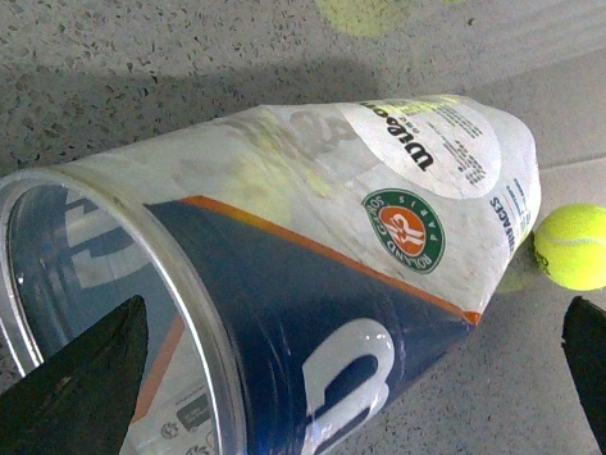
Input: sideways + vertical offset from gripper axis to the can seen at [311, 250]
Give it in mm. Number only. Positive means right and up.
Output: [-7, 6]
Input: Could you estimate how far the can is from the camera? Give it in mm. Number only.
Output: 112
